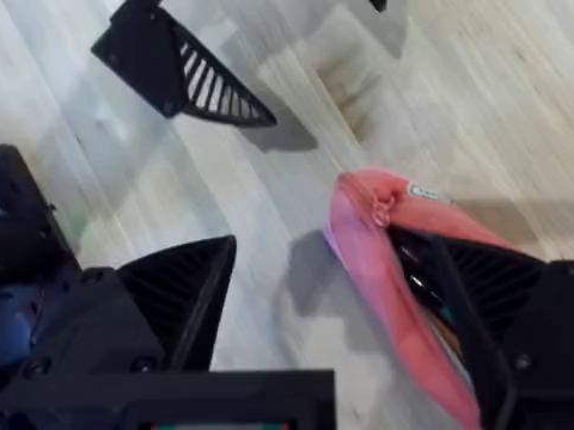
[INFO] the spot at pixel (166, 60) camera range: 24 cm
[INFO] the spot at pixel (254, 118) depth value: 27 cm
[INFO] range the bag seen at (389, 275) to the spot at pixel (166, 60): 18 cm
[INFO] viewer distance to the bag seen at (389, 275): 28 cm
